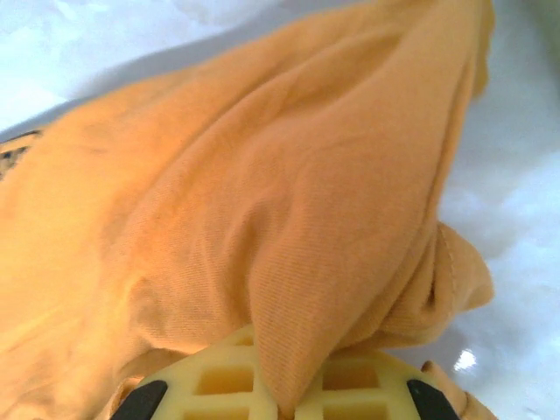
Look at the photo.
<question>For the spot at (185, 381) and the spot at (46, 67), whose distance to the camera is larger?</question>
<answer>The spot at (46, 67)</answer>
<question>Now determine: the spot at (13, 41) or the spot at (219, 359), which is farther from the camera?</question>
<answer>The spot at (13, 41)</answer>
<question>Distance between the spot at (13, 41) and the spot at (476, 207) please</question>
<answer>22.6 centimeters</answer>
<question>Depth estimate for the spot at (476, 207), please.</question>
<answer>14.5 centimeters</answer>
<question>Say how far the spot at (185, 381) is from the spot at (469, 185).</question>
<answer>13.3 centimeters</answer>
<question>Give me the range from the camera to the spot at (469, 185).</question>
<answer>14.4 centimeters</answer>
